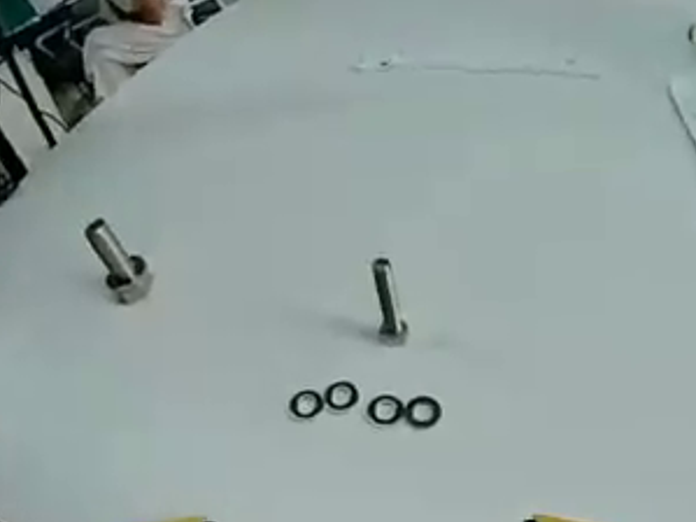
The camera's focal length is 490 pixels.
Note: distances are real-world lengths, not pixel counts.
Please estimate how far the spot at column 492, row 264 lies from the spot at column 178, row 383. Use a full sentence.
The segment joining the spot at column 492, row 264 and the spot at column 178, row 383 has a length of 21.4 cm.
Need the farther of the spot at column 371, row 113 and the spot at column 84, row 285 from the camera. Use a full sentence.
Between the spot at column 371, row 113 and the spot at column 84, row 285, the greater distance from the camera belongs to the spot at column 371, row 113.
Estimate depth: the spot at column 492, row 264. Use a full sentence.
The distance from the camera to the spot at column 492, row 264 is 30.9 cm.
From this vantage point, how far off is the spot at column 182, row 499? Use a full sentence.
From the viewpoint of this photo, the spot at column 182, row 499 is 23.2 cm away.
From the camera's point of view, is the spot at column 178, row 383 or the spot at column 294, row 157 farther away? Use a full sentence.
Between the spot at column 294, row 157 and the spot at column 178, row 383, the more distant from the lens is the spot at column 294, row 157.
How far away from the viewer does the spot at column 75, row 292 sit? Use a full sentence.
From the lens, the spot at column 75, row 292 is about 37.9 cm away.
